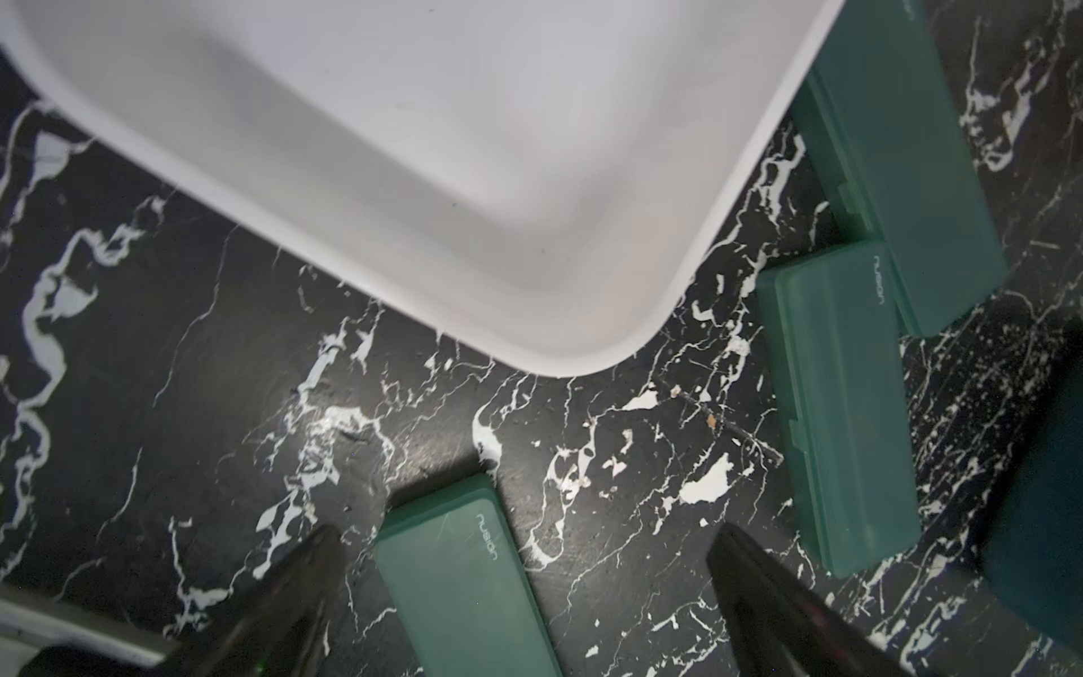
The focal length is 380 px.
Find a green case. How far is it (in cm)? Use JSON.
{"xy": [449, 565], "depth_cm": 20.5}
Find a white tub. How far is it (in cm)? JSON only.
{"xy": [502, 158], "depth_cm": 20.2}
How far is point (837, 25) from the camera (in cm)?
19.6
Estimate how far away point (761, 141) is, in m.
0.15
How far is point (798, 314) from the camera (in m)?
0.21
